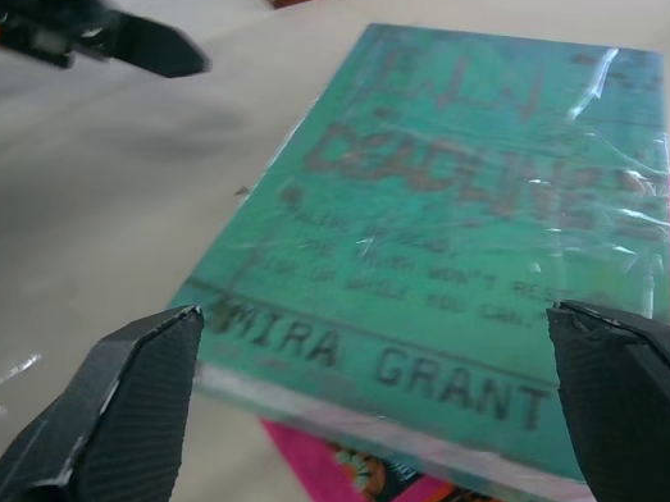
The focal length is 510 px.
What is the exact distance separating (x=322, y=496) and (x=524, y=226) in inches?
4.22

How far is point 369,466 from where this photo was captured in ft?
0.50

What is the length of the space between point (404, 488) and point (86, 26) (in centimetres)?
26.7

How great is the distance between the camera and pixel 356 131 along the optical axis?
0.688 ft

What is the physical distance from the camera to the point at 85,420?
0.06 m

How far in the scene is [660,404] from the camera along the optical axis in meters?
0.07

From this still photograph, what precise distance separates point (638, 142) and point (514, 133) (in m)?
0.04

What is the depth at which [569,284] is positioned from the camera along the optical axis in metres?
0.15

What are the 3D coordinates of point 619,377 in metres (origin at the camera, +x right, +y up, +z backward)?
(0.042, -0.019, -0.074)

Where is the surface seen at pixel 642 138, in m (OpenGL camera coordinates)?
(0.116, 0.042, -0.193)

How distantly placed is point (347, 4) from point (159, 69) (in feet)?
0.66

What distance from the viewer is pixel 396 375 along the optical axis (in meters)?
0.14

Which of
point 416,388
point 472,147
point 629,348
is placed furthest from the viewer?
point 472,147

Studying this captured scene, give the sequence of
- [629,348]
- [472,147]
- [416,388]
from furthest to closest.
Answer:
[472,147] > [416,388] > [629,348]

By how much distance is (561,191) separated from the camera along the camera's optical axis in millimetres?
176

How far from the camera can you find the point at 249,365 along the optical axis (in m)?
0.15

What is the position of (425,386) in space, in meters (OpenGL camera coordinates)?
(0.026, -0.038, -0.141)

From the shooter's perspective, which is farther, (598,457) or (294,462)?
(294,462)

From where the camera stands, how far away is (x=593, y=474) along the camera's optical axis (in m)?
0.08

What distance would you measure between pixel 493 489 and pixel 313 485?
0.05 metres

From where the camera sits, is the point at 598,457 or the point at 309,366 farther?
the point at 309,366
